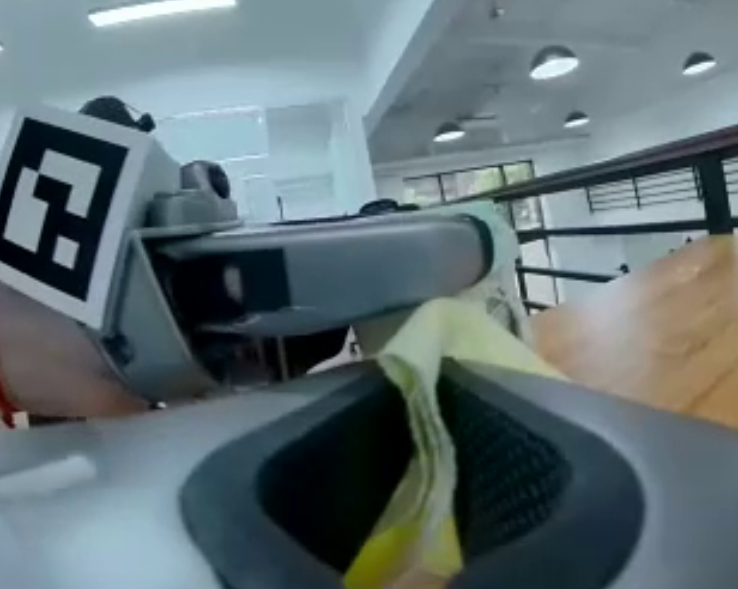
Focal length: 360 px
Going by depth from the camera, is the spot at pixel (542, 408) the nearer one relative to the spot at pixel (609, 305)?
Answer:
yes
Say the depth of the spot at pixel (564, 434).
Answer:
Depth: 0.07 meters.
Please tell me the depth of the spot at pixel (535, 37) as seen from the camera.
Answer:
It's roughly 3.45 meters from the lens.
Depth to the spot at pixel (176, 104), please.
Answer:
Close to 3.13 meters.
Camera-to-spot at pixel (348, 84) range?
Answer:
The camera is 3.28 meters from the spot at pixel (348, 84).
